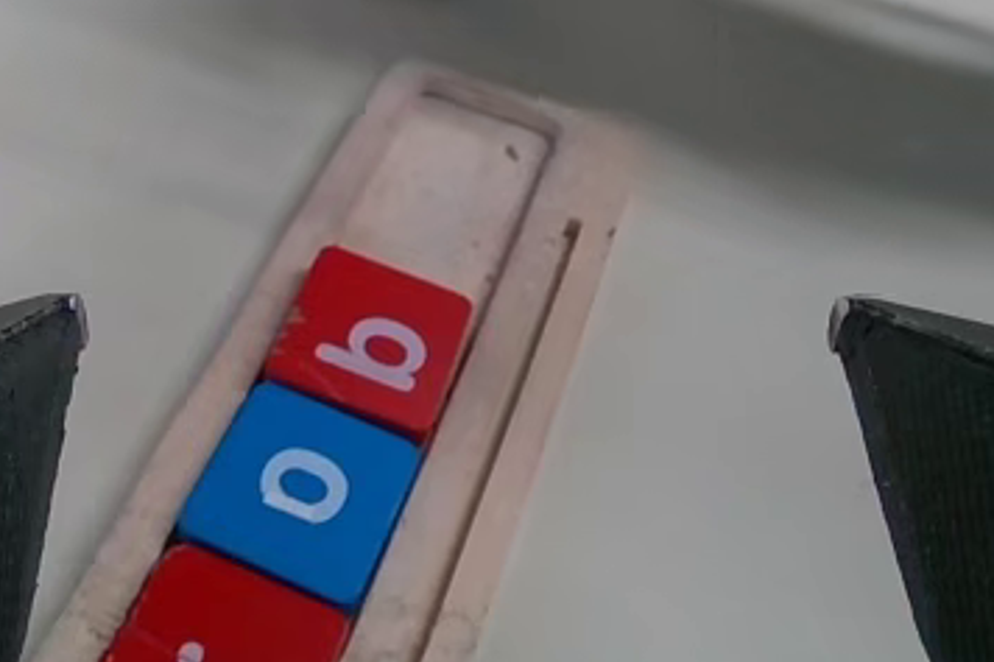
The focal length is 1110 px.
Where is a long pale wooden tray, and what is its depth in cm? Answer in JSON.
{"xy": [481, 188], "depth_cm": 23.3}
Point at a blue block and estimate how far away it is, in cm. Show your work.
Location: (300, 490)
Edge pixels: (216, 454), (390, 531)
Size in pixels = sqrt((390 - 216)^2 + (531 - 454)^2) = 190 px
Physical size ≈ 3.1 cm
Depth = focal length * physical size / size in pixels = 1110 * 3.1 / 190 = 18.1 cm
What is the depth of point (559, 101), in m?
0.25
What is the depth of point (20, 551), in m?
0.09
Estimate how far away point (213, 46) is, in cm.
24.6
